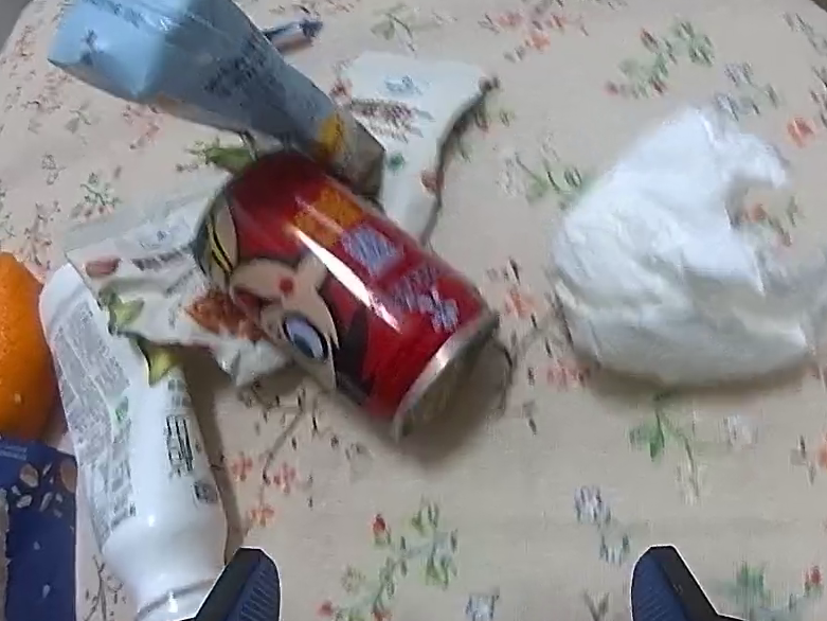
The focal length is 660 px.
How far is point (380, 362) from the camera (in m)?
0.17
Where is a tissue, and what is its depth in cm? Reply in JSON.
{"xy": [673, 294], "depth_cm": 15.6}
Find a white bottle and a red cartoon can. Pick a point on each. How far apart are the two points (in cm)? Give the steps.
White bottle: pixel (144, 471), depth ≈ 19.5 cm
Red cartoon can: pixel (333, 280), depth ≈ 17.0 cm
Difference in the image plane ≈ 8.8 cm
Depth difference = 19.5 - 17.0 = 2.5 cm
Distance = sqrt(difference in the image plane^2 + depth difference^2) = sqrt(8.8^2 + 2.5^2) = 9.1 cm
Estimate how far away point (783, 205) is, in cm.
19.6
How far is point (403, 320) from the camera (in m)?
0.17
